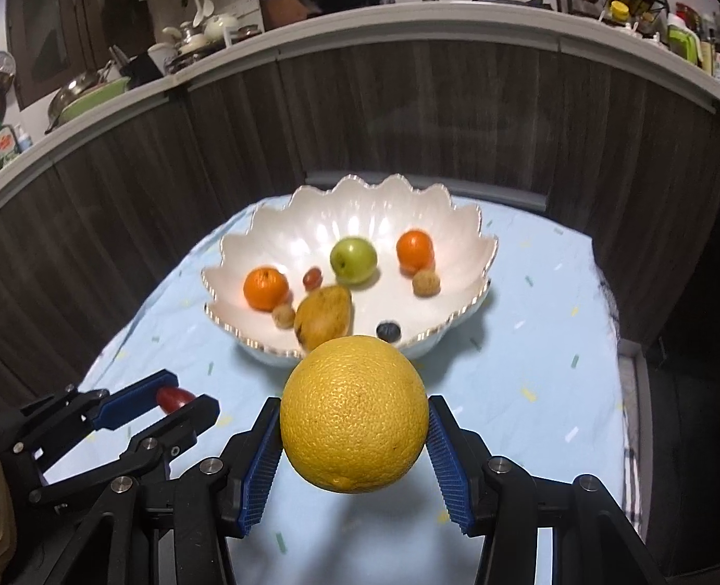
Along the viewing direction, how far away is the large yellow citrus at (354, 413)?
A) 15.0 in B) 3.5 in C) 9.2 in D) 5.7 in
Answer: B
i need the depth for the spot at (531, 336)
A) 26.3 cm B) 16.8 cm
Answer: A
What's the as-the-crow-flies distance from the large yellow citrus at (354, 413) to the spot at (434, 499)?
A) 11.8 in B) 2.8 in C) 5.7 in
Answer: C
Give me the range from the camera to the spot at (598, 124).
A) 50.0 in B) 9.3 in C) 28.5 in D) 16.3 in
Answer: D
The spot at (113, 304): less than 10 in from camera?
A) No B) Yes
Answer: A
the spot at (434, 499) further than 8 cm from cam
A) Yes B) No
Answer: A
